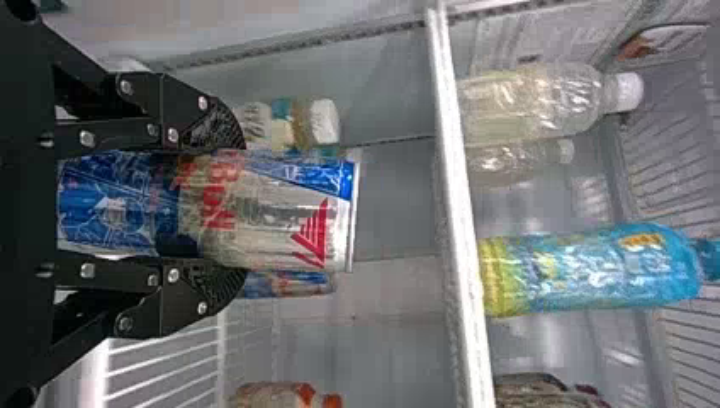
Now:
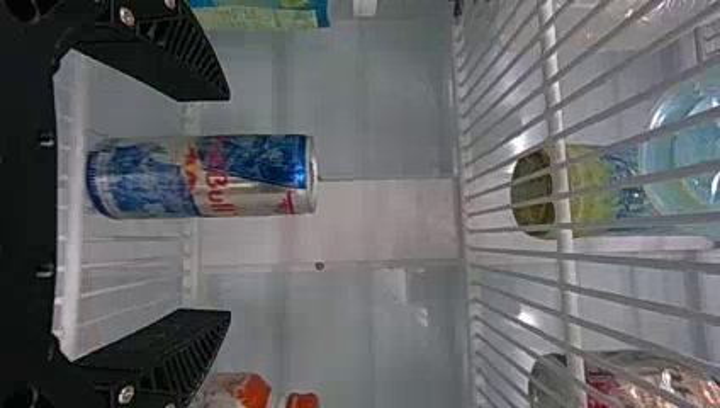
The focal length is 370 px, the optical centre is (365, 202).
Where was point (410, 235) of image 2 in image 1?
[411, 296]
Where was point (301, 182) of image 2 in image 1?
[322, 280]
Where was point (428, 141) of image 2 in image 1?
[421, 230]
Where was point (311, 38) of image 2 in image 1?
hidden
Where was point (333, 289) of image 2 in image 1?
[363, 334]
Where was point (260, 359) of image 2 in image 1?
[319, 381]
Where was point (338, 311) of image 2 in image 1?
[367, 349]
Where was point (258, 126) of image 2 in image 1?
hidden
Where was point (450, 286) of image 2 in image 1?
[443, 331]
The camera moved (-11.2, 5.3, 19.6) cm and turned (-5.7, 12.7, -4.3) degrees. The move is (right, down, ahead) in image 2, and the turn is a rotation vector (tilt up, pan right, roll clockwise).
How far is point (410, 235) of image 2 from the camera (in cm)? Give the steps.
In image 1: (411, 296)
Lens distortion: small
Without the rotation = (411, 296) rotated by (5.7, -12.7, 4.3) degrees = (323, 258)
Disparity in x = 323 - 410 = -87 px
Pixels from centre = 323 - 365 = -42 px
Depth = (focal length * move right - pixels from centre * move ahead) / disparity = (370 * (-11.2) - (-42) * 19.6) / (-87) = (-4144 - (-823.2)) / (-87) = -3320.8 / (-87) = 38.2 cm
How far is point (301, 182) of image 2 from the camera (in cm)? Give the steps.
In image 1: (322, 280)
Lens distortion: small
Without the rotation = (322, 280) rotated by (5.7, -12.7, 4.3) degrees = (232, 239)
Disparity in x = 232 - 301 = -69 px
Pixels from centre = 232 - 365 = -133 px
Depth = (focal length * move right - pixels from centre * move ahead) / disparity = (370 * (-11.2) - (-133) * 19.6) / (-69) = (-4144 - (-2606.8)) / (-69) = -1537.2 / (-69) = 22.3 cm
